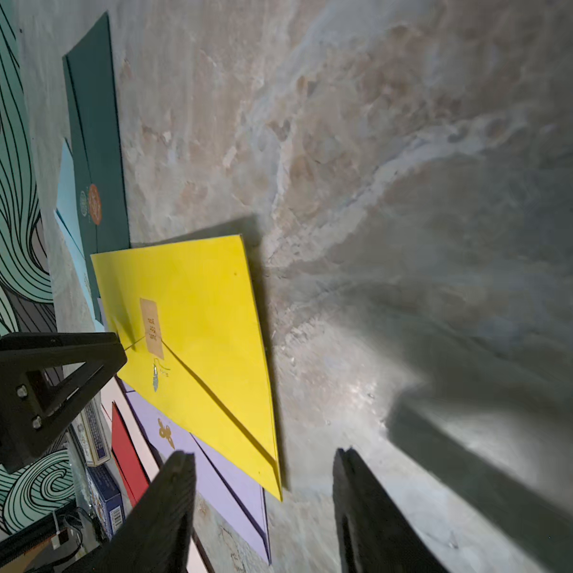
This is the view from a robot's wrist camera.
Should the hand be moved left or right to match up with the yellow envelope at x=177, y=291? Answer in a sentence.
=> That's left.
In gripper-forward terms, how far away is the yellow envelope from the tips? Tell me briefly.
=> Approx. 9.6 cm.
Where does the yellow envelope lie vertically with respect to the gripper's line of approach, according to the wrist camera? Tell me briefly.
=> Roughly 0.4 cm up.
